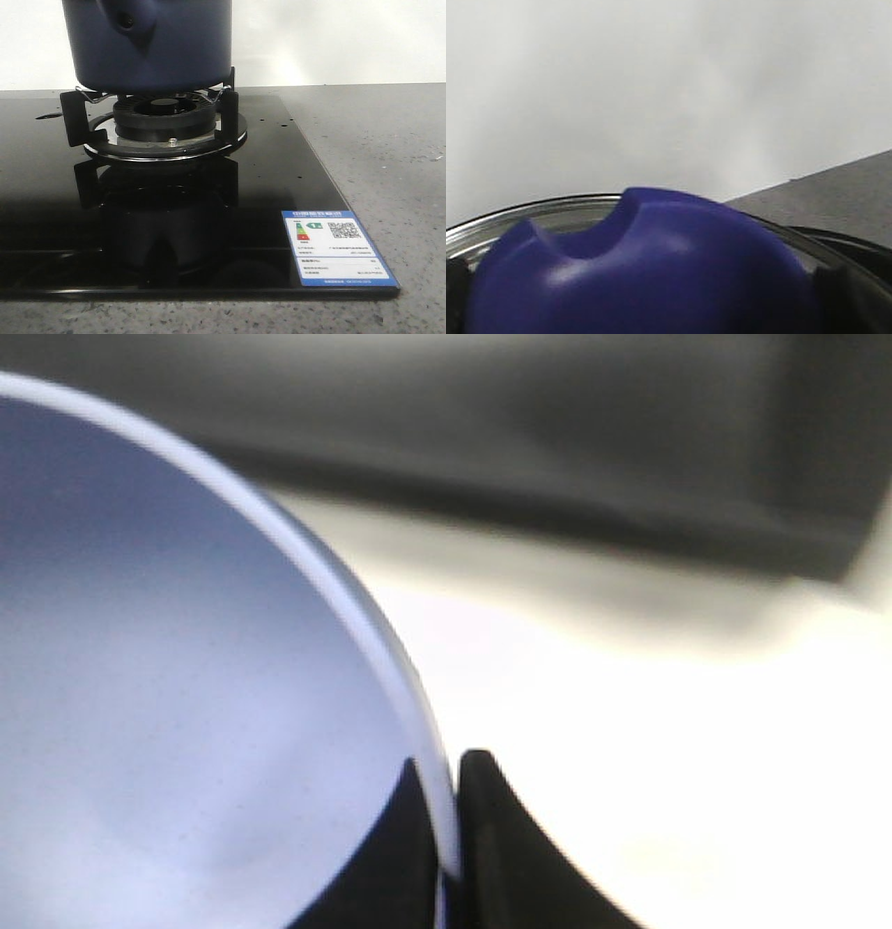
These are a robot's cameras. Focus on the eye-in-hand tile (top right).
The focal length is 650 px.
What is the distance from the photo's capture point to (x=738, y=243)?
0.133 metres

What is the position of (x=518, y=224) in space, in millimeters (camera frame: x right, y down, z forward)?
(-30, 11, 129)

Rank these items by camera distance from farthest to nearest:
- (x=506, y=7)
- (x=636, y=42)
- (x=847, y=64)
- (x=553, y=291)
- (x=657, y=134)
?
(x=847, y=64)
(x=657, y=134)
(x=636, y=42)
(x=506, y=7)
(x=553, y=291)

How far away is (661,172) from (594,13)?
6.25 inches

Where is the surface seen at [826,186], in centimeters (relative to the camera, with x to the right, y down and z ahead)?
(14.8, 1.8, 62.6)

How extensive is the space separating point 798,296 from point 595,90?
0.346 m

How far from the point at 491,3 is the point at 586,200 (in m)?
0.208

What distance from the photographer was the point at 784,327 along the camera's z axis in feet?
0.412

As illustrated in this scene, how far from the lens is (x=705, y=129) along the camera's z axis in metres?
0.535

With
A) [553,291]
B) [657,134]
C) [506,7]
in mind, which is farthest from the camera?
[657,134]

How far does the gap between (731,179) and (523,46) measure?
9.77 inches

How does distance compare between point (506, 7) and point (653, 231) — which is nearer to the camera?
point (653, 231)

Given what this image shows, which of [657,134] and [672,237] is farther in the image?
[657,134]

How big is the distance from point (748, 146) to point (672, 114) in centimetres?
9.7

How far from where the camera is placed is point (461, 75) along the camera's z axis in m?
0.394

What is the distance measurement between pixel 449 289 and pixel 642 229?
0.040m

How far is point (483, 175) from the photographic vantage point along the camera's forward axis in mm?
441

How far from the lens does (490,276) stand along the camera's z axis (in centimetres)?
11.8

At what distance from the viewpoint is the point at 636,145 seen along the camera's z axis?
1.650 feet

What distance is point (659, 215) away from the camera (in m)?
0.133

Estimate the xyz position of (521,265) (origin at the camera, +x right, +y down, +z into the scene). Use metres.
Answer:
(-0.027, 0.018, 0.122)

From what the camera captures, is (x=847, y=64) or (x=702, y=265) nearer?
(x=702, y=265)

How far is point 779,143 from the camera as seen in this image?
59.8 cm
